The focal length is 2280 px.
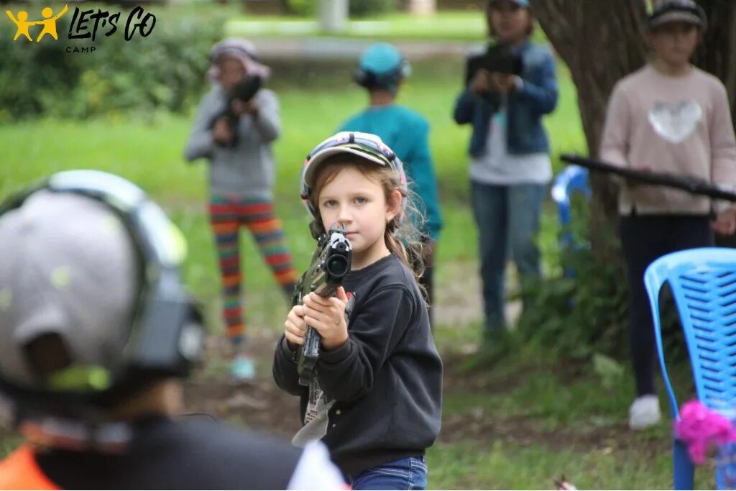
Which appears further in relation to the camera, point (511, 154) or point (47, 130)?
point (47, 130)

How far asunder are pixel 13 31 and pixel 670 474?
25.9m

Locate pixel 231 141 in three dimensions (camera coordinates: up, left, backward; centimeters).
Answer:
(62, 81, -1359)

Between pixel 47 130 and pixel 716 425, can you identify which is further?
pixel 47 130

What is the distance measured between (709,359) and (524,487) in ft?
4.87

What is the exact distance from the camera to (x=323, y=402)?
5.61m

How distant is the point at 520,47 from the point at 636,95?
280 cm

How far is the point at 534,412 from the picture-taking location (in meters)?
11.6

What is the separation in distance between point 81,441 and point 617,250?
386 inches

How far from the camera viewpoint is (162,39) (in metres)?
36.2

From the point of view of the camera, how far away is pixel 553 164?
27531 mm

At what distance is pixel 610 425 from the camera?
10.9 metres

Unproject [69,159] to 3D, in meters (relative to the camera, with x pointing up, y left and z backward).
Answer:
(1.02, 3.57, -27.23)

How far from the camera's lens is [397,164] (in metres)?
5.90

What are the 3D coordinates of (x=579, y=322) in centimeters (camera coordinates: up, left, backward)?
(-43, -118, -1274)

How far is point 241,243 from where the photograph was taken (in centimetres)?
2080

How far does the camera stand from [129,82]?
117 ft

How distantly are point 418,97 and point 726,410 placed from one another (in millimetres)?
35380

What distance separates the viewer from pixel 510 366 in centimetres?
1307

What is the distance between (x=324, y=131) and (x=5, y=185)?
10.6 meters

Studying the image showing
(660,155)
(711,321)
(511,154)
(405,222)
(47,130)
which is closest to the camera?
(405,222)

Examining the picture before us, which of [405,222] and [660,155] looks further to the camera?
[660,155]

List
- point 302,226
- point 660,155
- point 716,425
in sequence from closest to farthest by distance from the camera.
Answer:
point 716,425 → point 660,155 → point 302,226
